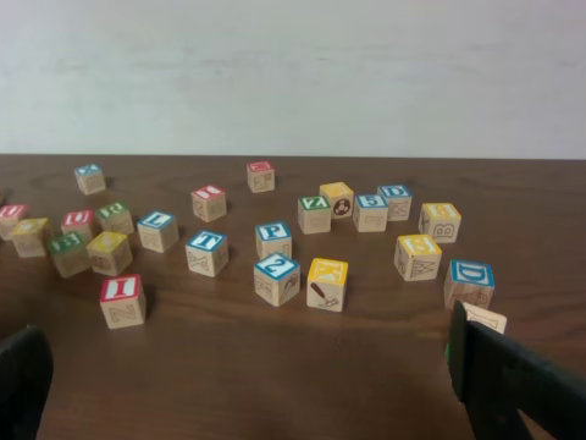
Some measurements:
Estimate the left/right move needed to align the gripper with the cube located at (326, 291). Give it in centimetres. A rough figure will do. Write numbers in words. right by six centimetres
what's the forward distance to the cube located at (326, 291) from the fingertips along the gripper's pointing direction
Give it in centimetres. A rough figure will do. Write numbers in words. twenty centimetres
